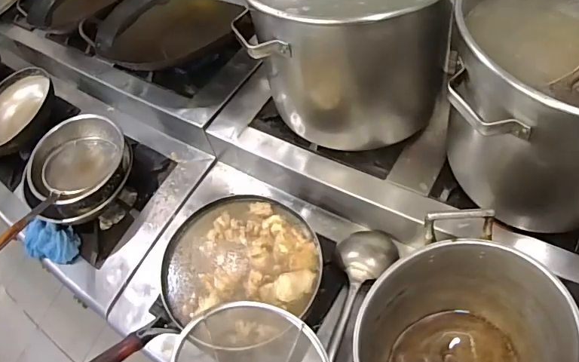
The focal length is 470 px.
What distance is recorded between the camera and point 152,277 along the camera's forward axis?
0.90 metres

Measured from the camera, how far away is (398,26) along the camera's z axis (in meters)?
0.66

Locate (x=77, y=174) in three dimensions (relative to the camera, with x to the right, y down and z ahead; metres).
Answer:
(-0.470, -0.009, 0.944)

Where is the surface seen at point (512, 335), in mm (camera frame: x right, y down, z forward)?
(359, 267, 679)

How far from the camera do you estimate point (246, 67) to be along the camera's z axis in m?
1.02

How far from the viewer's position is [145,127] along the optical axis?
3.622 feet

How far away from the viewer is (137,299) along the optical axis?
34.23 inches

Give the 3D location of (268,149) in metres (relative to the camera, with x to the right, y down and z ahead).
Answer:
(-0.041, -0.060, 0.904)

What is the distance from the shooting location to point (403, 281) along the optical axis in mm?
660

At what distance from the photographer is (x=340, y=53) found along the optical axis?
2.344 feet

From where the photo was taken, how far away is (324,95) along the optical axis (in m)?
0.79

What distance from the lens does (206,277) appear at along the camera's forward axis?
2.525 feet
